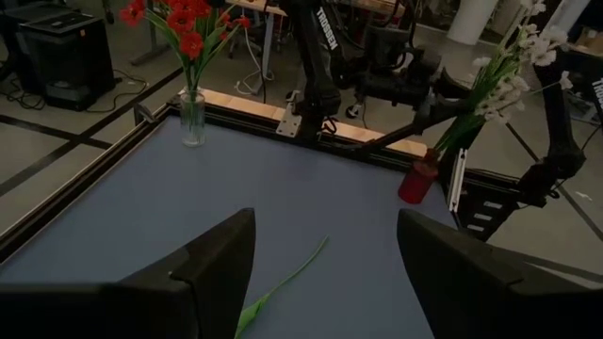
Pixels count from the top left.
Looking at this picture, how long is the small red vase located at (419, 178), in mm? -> 127
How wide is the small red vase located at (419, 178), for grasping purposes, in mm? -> 51
